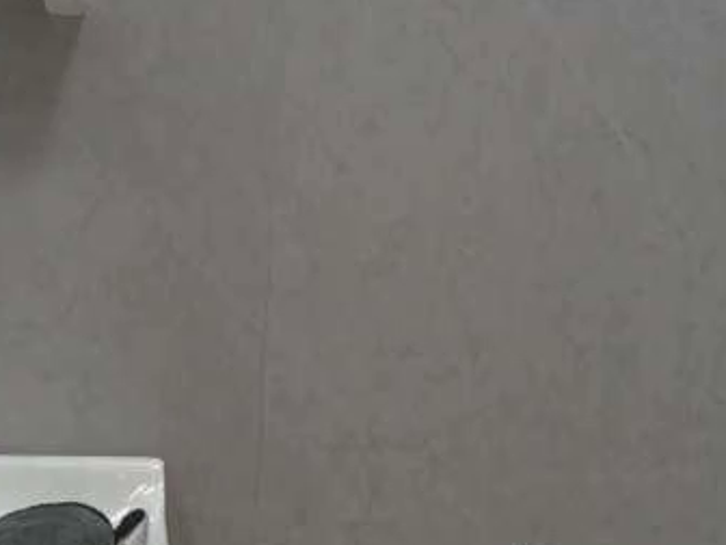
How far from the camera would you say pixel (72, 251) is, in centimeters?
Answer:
69.4
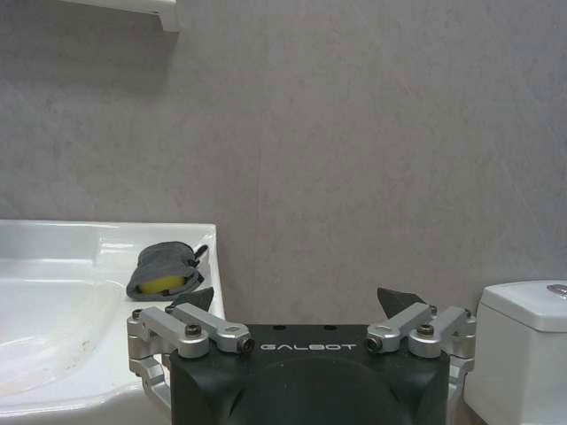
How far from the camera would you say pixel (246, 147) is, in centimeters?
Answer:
71.0
